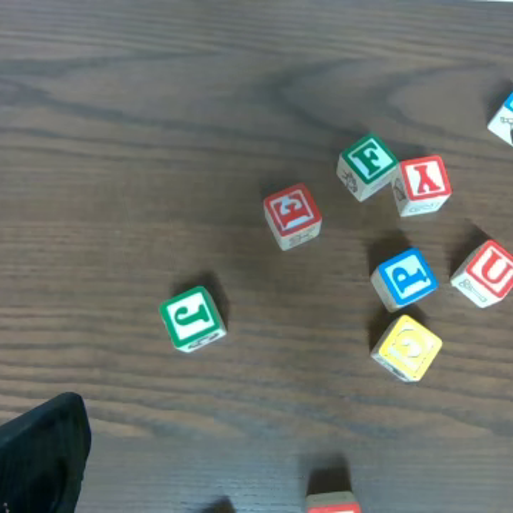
Prompt: A mislabeled point sits on the green-edged cube at 193,319 although it was supposed to mark the umbrella-marked cube at 366,166. Is the mistake an offset to the left or right?
Response: left

Prompt: If the robot kept only the right half of the image, would the umbrella-marked cube at 366,166 still be visible?
Response: yes

